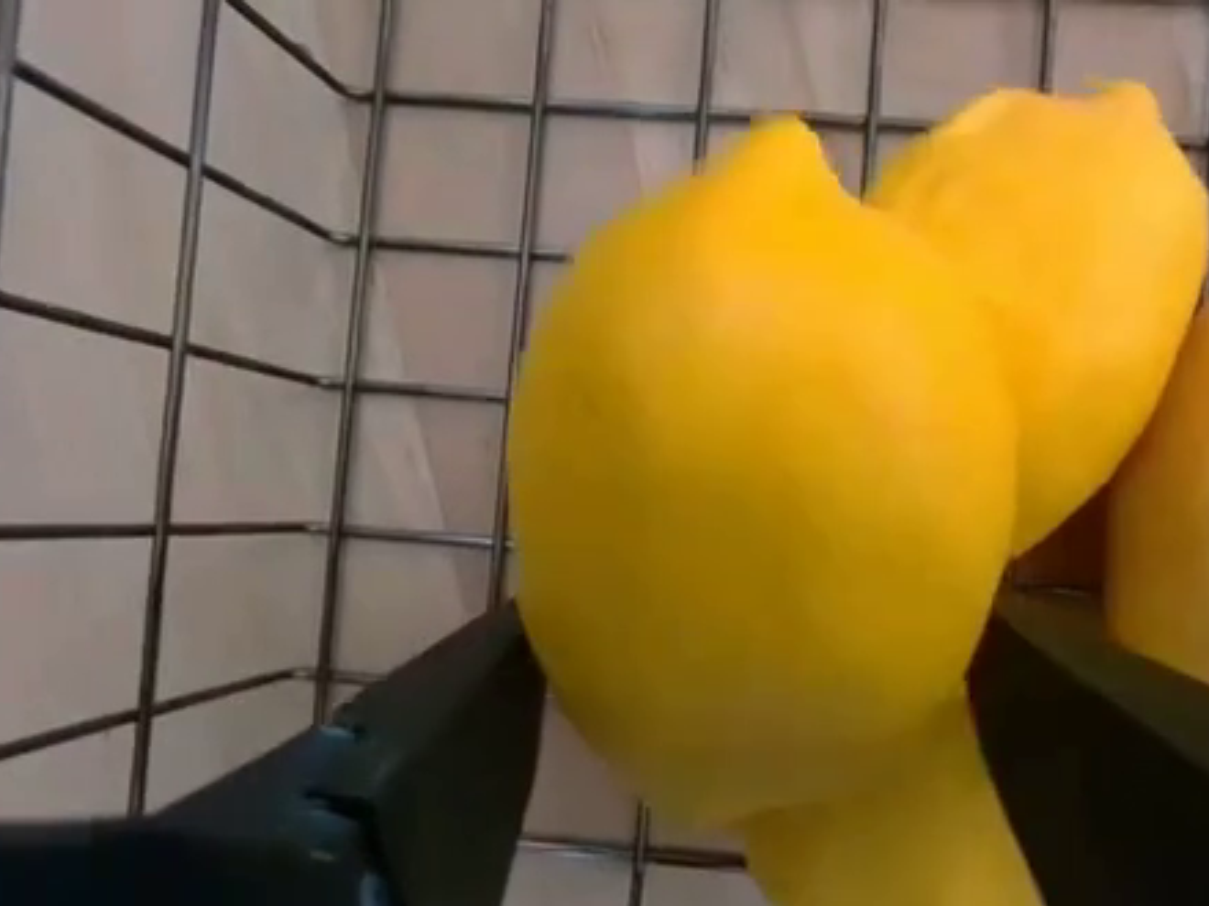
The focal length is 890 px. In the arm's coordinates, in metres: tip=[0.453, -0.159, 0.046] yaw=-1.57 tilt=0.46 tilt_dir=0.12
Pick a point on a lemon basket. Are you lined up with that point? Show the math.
Lemon basket: at (157, 262)
Spot straight below the gripper: (747, 642)
Offset right in the image ≈ -0.106 m
Offset up in the image ≈ 0.066 m
Image right, in the arm's axes = (cos(yaw), sin(yaw)) = (cos(-1.57), sin(-1.57)) = (0.001, -1.000)
Image up, in the arm's axes = (-sin(yaw), cos(yaw)) = (1.000, 0.001)
Move = offset right · image right + offset up · image up = -0.106 · (0.001, -1.000) + 0.066 · (1.000, 0.001) = (0.066, 0.106) m
Goal = tip + move = (0.453, -0.159) + (0.066, 0.106) = (0.519, -0.053) m
Length of the move = √(0.066² + 0.106²) = 0.125 m
Lined up (within 0.02 m)? 0.125 ≥ 0.02, so no
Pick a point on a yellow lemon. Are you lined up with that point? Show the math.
Yellow lemon: at (762, 424)
Spot straight below the gripper: (747, 642)
Offset right in the image ≈ 0.000 m
Offset up in the image ≈ 0.022 m
Image right, in the arm's axes = (cos(yaw), sin(yaw)) = (cos(-1.57), sin(-1.57)) = (0.001, -1.000)
Image up, in the arm's axes = (-sin(yaw), cos(yaw)) = (1.000, 0.001)
Move = offset right · image right + offset up · image up = 0.000 · (0.001, -1.000) + 0.022 · (1.000, 0.001) = (0.022, 0.000) m
Goal = tip + move = (0.453, -0.159) + (0.022, 0.000) = (0.475, -0.159) m
Length of the move = √(0.022² + 0.000²) = 0.022 m
Lined up (within 0.02 m)? 0.022 ≥ 0.02, so no
